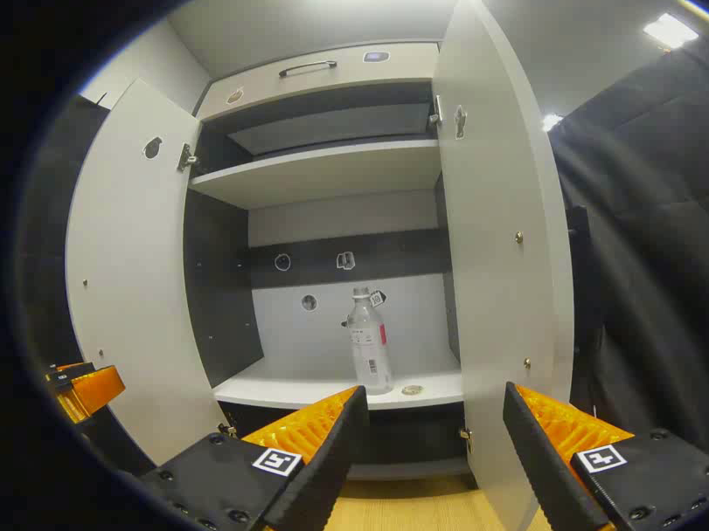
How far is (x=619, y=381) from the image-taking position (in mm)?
561

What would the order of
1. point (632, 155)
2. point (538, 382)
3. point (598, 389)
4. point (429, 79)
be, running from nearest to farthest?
point (538, 382) → point (429, 79) → point (632, 155) → point (598, 389)

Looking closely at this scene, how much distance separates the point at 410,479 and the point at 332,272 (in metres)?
0.640

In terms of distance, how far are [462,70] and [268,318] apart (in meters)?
0.762

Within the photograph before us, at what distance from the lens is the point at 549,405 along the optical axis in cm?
8.8

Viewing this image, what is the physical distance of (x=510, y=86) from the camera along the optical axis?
0.135 m

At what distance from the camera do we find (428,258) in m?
0.681

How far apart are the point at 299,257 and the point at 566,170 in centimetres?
113.9

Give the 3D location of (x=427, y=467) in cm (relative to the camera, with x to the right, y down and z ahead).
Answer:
(12.9, 56.0, 49.5)

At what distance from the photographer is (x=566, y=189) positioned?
2.955 ft

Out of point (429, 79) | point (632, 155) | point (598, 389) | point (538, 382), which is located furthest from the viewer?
point (598, 389)

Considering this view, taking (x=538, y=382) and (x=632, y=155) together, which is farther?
(x=632, y=155)

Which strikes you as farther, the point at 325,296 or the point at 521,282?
the point at 325,296

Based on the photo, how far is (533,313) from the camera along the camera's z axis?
0.499ft

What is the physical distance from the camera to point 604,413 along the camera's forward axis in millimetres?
579

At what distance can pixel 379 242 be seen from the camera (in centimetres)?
70.3

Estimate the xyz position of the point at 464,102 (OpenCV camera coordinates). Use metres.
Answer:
(0.105, -0.205, 0.239)

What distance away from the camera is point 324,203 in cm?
72.7

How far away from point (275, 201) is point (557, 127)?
1.274 metres

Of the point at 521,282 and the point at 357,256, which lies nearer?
the point at 521,282

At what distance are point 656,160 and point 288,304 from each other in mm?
1225

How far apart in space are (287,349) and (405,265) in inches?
16.95

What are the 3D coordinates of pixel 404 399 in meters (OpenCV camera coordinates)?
(0.073, 0.267, 0.431)
